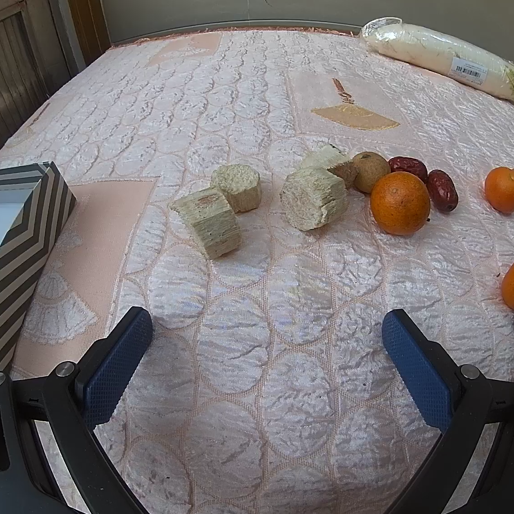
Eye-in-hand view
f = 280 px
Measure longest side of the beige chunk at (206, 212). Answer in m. 0.031
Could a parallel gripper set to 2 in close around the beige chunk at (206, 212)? yes
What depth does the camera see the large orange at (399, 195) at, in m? 0.121
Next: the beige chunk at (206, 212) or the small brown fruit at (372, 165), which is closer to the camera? beige chunk
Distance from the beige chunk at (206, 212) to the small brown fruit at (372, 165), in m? 0.094
